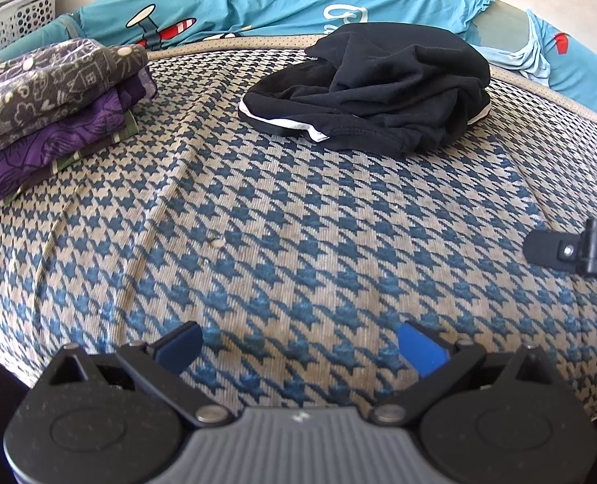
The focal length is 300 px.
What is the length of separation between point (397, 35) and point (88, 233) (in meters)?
0.351

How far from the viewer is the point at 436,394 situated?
6.3 cm

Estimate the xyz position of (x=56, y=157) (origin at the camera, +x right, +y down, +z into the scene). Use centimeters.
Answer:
(-24.1, -8.8, 22.1)

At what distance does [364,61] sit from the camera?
0.225 metres

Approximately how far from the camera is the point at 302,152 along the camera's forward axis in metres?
0.249

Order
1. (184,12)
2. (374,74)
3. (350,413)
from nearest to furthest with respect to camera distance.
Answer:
(350,413), (374,74), (184,12)

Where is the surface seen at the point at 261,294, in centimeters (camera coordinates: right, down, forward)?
(-2.1, 2.9, 16.5)

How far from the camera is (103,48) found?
21.2 centimetres

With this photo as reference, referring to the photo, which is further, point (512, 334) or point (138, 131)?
point (138, 131)

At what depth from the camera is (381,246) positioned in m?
0.185

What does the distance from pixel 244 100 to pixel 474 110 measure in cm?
25.0

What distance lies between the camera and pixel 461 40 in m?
0.212

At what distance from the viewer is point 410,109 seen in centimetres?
23.3

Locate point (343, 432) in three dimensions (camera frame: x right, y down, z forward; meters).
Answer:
(0.009, 0.039, 0.053)

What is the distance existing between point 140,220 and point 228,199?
0.067m

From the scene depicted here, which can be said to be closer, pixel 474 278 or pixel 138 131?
pixel 474 278

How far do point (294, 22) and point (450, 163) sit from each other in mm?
379

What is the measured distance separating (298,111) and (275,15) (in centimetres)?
32.0

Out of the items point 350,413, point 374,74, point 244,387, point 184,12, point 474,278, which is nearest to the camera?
point 350,413

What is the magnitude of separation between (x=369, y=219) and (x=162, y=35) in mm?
542

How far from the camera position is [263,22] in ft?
1.381

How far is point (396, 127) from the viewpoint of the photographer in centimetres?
23.9
